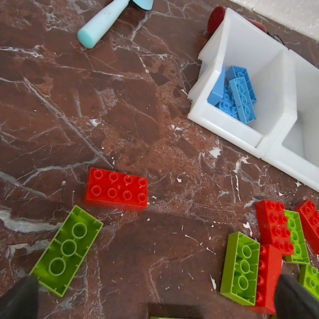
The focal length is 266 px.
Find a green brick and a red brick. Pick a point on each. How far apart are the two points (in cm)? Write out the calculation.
Green brick: pixel (67, 251), depth ≈ 23.2 cm
Red brick: pixel (116, 188), depth ≈ 27.3 cm
Difference across the image ≈ 5.8 cm
Depth difference = 27.3 − 23.2 = 4.1 cm
Total distance = √(difference across the image² + depth difference²) = √(5.8² + 4.1²) = 7.1 cm
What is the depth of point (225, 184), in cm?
36.0
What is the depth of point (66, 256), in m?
0.227
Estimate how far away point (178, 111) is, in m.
0.381
